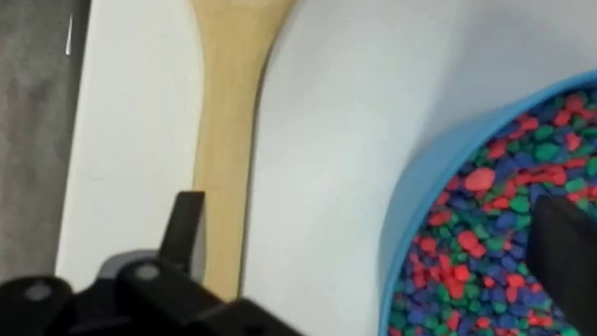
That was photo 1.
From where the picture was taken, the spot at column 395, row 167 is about twenty-seven centimetres away.
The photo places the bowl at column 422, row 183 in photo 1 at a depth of twenty-two centimetres.
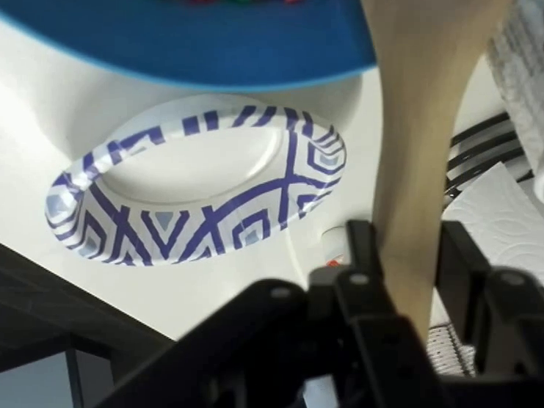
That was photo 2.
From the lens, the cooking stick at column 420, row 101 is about fifteen centimetres away.
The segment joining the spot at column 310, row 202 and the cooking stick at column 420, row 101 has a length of seventeen centimetres.
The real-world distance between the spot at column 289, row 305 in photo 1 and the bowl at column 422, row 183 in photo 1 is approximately nine centimetres.
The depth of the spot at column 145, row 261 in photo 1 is twelve centimetres.
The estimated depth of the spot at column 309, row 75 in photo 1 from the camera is twenty-four centimetres.
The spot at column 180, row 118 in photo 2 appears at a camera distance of twenty-one centimetres.
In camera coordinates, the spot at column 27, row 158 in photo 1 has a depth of one hundred five centimetres.
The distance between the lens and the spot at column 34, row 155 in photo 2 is twenty-six centimetres.
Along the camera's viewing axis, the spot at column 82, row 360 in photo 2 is three hundred twenty-one centimetres out.
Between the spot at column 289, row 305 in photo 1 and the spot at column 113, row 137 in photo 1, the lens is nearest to the spot at column 113, row 137 in photo 1.
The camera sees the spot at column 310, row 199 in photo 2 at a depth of thirty-two centimetres.
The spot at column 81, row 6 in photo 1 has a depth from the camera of twenty-five centimetres.
